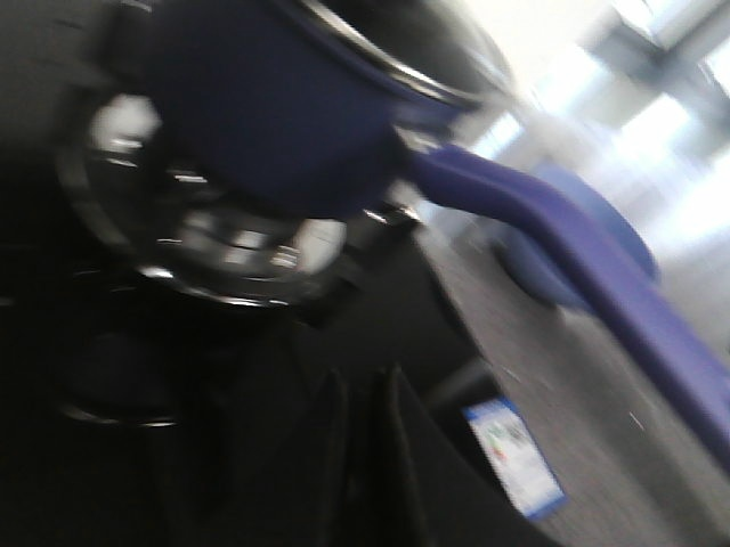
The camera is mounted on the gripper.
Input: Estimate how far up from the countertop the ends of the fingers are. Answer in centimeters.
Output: 13.6
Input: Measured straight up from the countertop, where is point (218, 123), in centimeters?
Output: 8.6
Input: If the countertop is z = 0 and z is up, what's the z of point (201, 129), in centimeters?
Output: 7.8
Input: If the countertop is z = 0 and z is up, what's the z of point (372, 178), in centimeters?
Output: 10.1
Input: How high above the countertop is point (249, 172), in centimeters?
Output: 7.6
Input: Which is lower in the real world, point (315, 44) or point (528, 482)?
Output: point (528, 482)
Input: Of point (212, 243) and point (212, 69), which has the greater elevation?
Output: point (212, 69)
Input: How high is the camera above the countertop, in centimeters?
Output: 22.3
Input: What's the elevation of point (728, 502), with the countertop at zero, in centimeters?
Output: 0.0
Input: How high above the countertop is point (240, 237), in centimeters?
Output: 2.1
